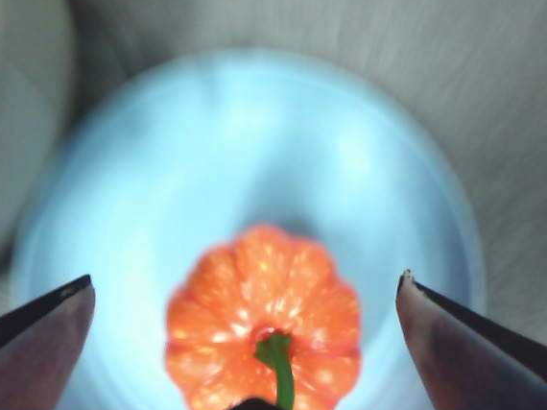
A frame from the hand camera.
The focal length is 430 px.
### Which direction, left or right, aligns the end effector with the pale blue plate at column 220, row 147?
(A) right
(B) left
B

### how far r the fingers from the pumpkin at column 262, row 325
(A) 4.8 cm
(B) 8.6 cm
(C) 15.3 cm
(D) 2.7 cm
D

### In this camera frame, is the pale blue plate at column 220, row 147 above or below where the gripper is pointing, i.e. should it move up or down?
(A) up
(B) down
A

